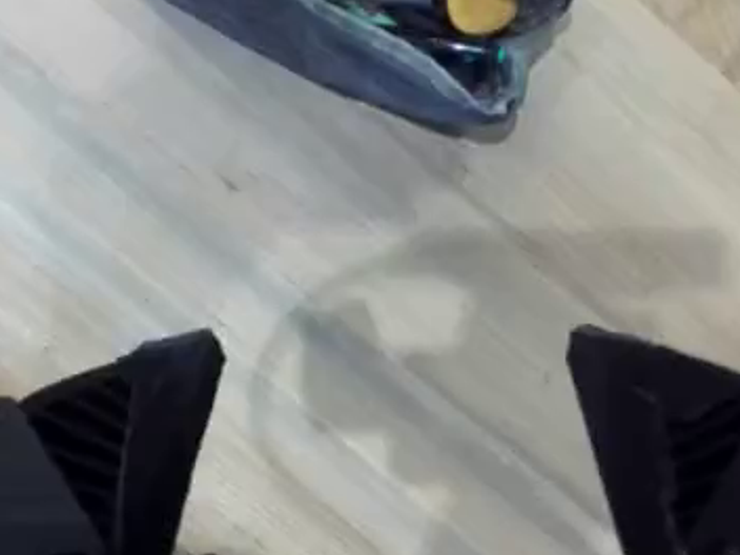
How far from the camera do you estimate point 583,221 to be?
41.1 cm

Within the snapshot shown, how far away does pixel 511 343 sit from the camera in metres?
0.419

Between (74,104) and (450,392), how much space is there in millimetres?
257

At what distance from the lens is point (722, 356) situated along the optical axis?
41.3 cm

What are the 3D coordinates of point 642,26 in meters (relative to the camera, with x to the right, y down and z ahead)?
(0.142, -0.131, 0.400)

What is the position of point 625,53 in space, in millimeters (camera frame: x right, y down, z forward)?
(134, -117, 402)

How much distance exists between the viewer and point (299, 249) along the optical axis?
42.1 cm

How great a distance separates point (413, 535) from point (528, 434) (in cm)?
8.7

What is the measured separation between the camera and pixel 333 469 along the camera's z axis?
0.432 meters

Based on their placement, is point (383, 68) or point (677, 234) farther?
point (677, 234)

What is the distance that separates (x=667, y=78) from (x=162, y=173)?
273 mm

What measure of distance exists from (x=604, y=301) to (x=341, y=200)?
0.501ft

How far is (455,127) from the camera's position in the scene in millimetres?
410

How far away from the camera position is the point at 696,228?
0.407 metres

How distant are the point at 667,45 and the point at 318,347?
24.5 cm

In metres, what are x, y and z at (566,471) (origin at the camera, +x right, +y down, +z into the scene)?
(0.110, 0.109, 0.424)

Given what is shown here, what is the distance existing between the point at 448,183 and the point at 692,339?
0.157 meters

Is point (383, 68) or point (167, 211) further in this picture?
point (167, 211)

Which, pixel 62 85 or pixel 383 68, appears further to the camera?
pixel 62 85

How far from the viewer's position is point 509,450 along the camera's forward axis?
1.393 feet

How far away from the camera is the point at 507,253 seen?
415 millimetres
